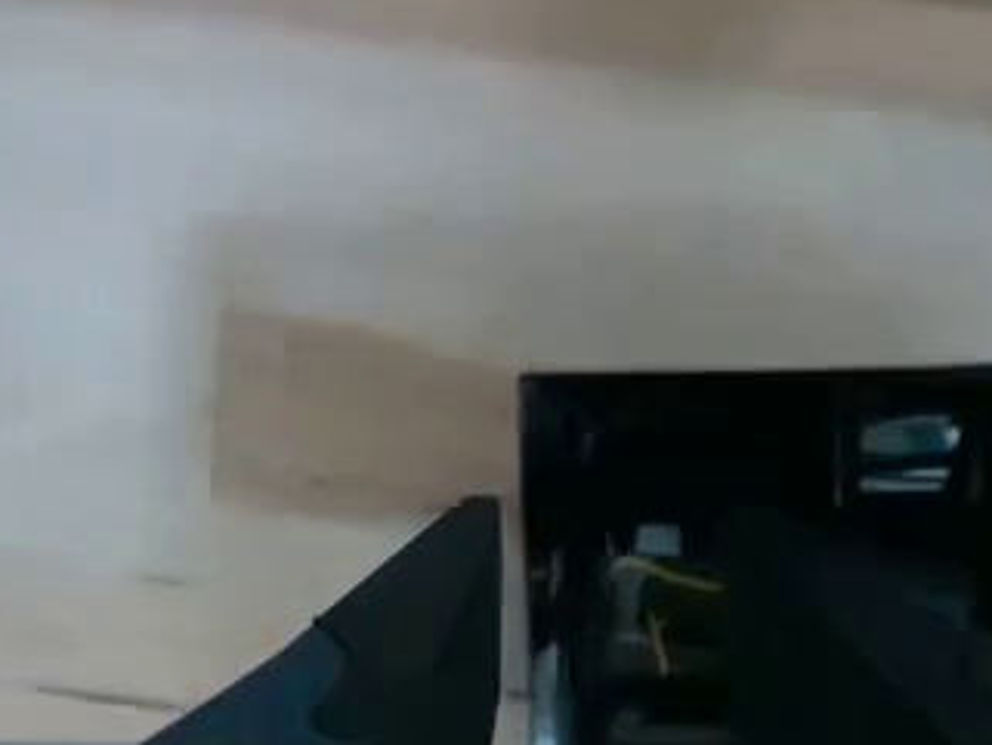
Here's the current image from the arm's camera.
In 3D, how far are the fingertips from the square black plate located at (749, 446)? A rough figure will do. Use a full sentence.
Distance from the claw tips to the square black plate located at (749, 446) is estimated at 2 cm.
